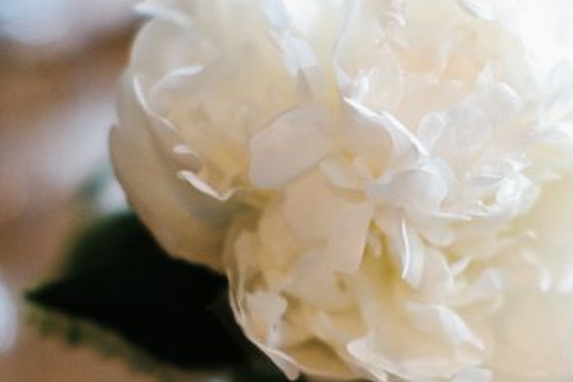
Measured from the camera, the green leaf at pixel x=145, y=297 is 41.7 centimeters away.
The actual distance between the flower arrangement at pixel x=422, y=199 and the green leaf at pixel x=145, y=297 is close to 7.0 centimeters.
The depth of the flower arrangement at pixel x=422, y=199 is 37.6 centimeters.
